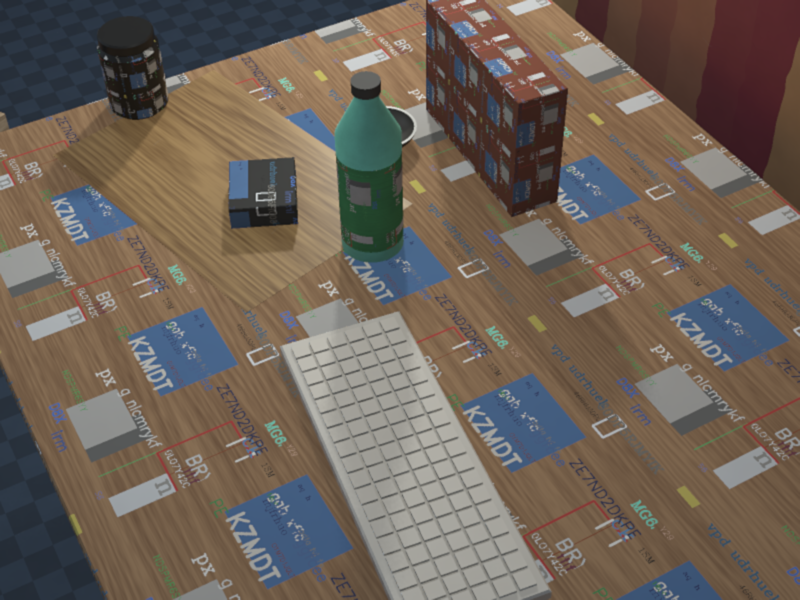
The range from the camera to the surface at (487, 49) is 1.39 m.
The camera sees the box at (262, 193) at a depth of 1.42 m.
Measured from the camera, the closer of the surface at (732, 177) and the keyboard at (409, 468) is the keyboard at (409, 468).
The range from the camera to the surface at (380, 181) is 1.31 m.
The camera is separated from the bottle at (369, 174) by 1.30 m.
